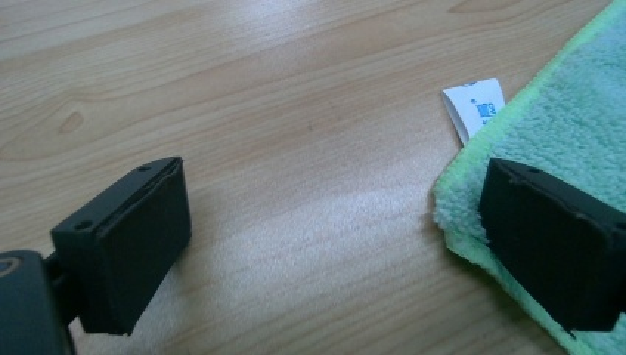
direct distance the table near [296, 111]–the small white label near [474, 107] = 6.5cm
lens-to-table near [296, 111] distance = 11.4cm
distance between point [242, 201] and point [197, 179] = 1.7cm
the small white label near [474, 107] z distance from camera = 11.7cm
nearer of point [169, 241] and point [213, 119] = point [169, 241]
